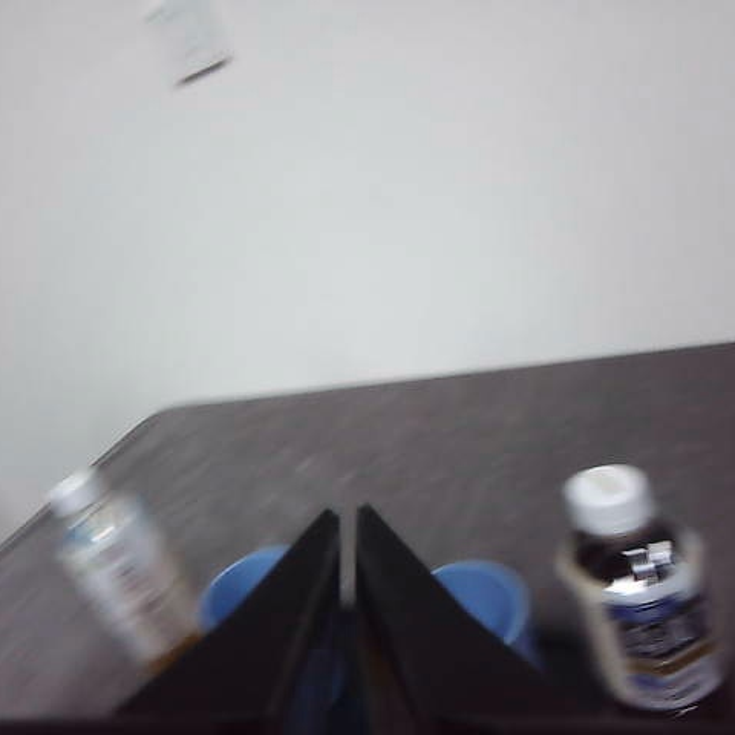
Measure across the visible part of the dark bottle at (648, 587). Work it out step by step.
Actual span ≈ 5.6 cm
Edge pixels: (578, 601), (704, 577)
Span in pixels = √((704 − 578)² + (601 − 577)²) = 128 px
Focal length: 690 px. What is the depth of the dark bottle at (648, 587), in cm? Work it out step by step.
Distance = focal length × actual span ÷ span in pixels = 690 × 5.6 ÷ 128 = 30.2 cm
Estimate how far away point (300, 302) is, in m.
0.97
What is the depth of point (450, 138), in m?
0.77
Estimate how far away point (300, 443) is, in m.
0.90
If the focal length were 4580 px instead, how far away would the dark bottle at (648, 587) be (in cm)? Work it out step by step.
Distance = focal length × actual span ÷ span in pixels = 4580 × 5.6 ÷ 128 = 200.4 cm
